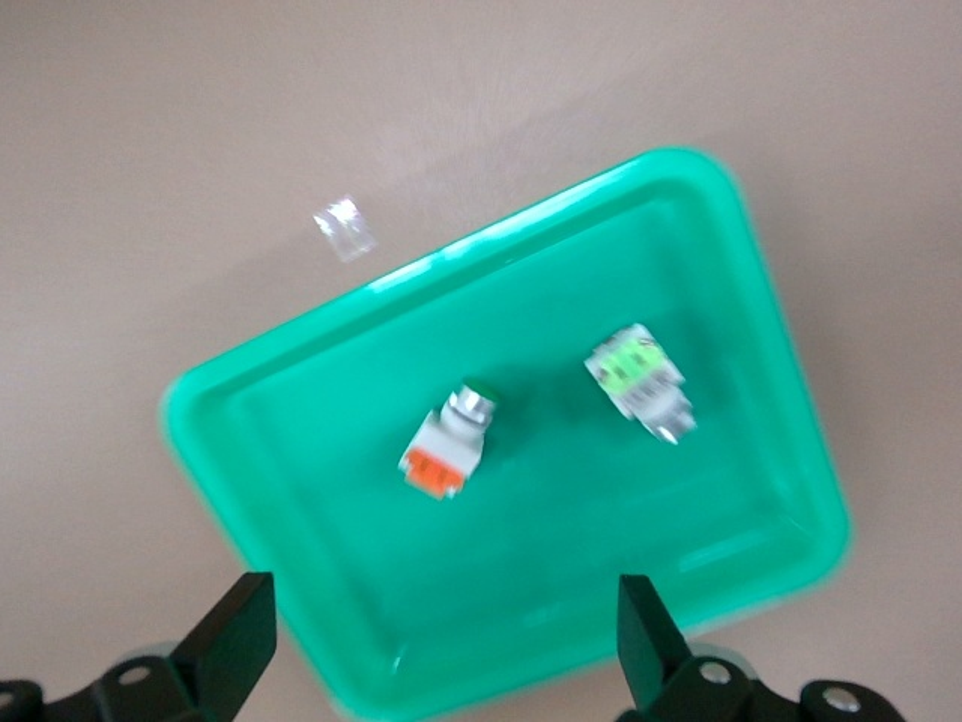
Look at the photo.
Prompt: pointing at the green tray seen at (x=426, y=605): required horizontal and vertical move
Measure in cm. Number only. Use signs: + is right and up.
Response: [-2.9, -11.3]

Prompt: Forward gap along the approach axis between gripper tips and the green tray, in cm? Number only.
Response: 20.8

